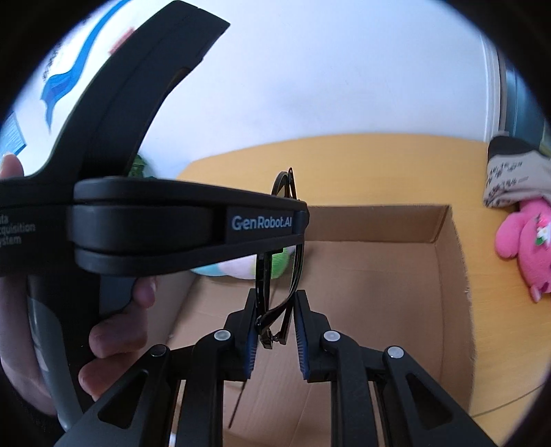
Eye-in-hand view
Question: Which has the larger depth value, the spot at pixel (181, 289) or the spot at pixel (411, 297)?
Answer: The spot at pixel (181, 289)

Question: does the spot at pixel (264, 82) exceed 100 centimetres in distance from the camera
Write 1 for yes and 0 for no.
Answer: 0

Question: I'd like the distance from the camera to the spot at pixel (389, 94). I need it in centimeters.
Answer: Roughly 51.1 centimetres

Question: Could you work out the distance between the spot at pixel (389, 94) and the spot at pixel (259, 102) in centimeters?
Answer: Roughly 46.8 centimetres

